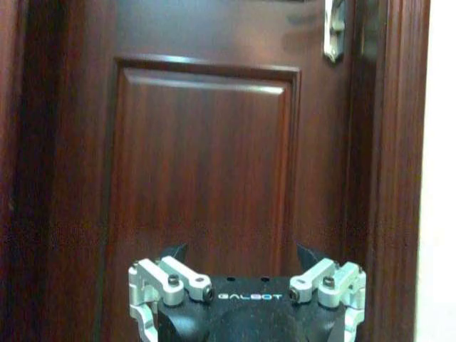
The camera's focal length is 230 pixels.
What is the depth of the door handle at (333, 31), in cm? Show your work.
Real span ~ 4.3 cm
Opposite edges: (324, 31), (344, 31)
Span in pixels = 344 - 324 = 20 px
Distance = focal length * real span / span in pixels = 230 * 4.3 / 20 = 49.5 cm
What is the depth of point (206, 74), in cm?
55.0
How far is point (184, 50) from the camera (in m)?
0.551
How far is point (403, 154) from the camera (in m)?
0.408
